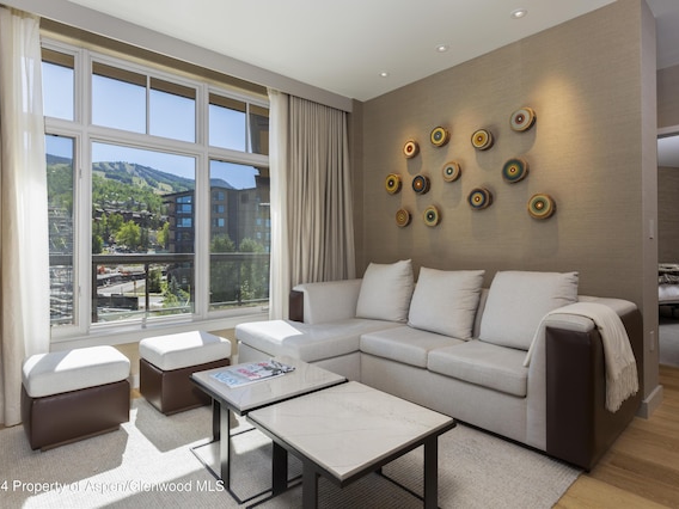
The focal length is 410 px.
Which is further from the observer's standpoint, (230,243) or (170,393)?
(230,243)

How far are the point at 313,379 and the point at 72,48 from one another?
2959 mm

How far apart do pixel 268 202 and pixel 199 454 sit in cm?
252

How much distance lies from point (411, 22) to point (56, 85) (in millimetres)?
2608

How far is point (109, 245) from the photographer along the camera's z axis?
126 inches

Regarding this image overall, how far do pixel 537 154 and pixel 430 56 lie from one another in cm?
126

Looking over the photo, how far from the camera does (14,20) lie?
2639 millimetres

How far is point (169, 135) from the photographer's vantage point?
3.50 metres

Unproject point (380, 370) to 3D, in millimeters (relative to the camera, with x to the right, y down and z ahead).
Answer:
(306, 858, 2979)

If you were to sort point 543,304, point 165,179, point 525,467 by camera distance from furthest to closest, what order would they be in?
point 165,179 > point 543,304 > point 525,467

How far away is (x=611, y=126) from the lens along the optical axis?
2.68 meters

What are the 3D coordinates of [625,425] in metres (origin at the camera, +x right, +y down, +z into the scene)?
(1.72, 1.03, 2.39)

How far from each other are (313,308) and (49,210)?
2.09m

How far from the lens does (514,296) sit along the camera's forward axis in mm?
2646

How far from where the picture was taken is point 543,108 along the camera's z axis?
3.04 metres

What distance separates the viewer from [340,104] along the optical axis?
441 centimetres

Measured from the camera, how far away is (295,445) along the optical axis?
1.45 metres

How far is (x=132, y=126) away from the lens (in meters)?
3.31

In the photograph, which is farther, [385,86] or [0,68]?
[385,86]

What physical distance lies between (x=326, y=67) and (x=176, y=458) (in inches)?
129

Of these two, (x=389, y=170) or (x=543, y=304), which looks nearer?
(x=543, y=304)

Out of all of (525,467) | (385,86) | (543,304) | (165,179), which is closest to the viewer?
(525,467)

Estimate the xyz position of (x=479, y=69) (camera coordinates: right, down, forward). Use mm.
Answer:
(1207, -1584, 3450)
